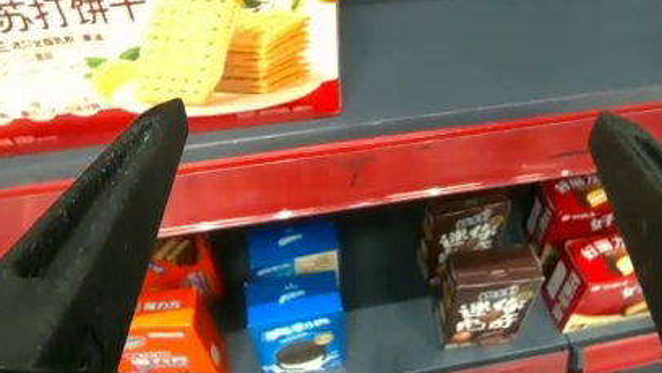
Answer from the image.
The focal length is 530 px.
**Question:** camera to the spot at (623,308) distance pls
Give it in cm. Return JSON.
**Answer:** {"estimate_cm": 65}

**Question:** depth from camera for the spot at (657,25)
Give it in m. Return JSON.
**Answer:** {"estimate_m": 0.37}

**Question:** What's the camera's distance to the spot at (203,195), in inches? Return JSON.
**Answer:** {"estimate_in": 12}

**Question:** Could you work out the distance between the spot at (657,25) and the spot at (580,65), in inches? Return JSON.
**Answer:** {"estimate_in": 3}

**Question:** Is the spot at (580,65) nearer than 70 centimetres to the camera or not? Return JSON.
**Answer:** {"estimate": true}

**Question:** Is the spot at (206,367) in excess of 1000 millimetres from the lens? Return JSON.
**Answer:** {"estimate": false}

